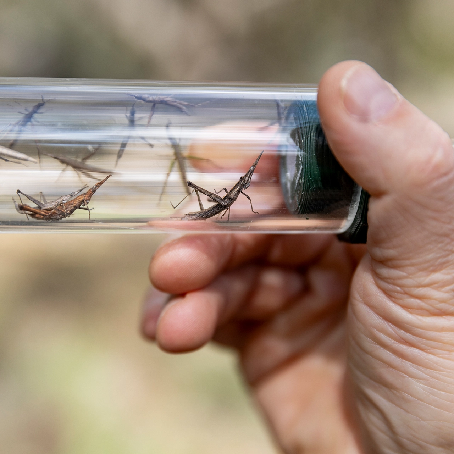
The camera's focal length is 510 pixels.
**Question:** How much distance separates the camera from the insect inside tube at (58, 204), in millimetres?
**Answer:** 136 millimetres

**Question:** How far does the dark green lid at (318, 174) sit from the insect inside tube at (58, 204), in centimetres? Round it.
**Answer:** 7 centimetres

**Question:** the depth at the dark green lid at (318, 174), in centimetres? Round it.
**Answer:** 13 centimetres

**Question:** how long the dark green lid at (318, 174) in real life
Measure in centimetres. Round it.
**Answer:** 4 centimetres

